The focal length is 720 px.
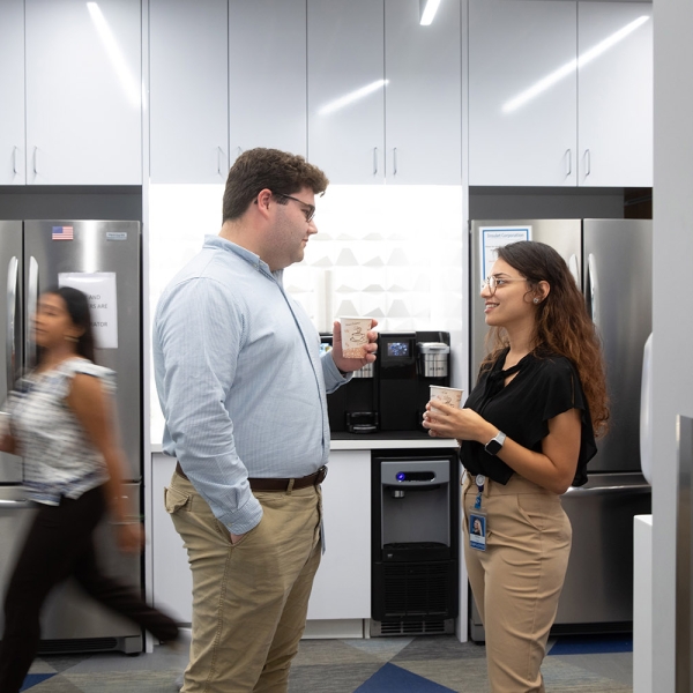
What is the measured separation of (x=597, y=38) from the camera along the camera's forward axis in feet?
11.2

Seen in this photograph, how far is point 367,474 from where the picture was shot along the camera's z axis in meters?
3.14

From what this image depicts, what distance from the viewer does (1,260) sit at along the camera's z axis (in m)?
2.94

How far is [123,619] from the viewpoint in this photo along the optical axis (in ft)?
9.78

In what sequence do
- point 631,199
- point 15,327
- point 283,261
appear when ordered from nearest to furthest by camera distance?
point 283,261 → point 15,327 → point 631,199

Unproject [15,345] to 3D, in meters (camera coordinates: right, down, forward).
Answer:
(-1.34, 0.00, 2.92)

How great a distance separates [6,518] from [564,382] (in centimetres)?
238

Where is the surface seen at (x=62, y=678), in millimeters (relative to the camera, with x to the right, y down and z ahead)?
(-1089, 1275, 2762)

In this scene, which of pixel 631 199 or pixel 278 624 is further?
pixel 631 199

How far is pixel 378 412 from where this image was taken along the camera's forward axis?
339 centimetres

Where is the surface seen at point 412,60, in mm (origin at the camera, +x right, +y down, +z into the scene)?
(309, -1331, 3348)

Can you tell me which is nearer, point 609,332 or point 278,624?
point 278,624

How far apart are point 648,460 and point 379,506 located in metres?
1.13

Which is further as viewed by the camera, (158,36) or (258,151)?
(158,36)

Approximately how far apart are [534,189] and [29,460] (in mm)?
2705

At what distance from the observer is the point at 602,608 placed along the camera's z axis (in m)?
3.13

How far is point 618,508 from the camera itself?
3.13m

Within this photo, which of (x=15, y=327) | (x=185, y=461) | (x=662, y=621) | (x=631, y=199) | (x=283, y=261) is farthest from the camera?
(x=631, y=199)

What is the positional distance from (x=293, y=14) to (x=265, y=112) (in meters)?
0.48

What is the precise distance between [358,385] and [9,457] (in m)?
1.54

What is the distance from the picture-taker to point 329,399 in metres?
3.36

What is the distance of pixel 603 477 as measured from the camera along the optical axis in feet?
10.2

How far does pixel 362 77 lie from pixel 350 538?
210cm
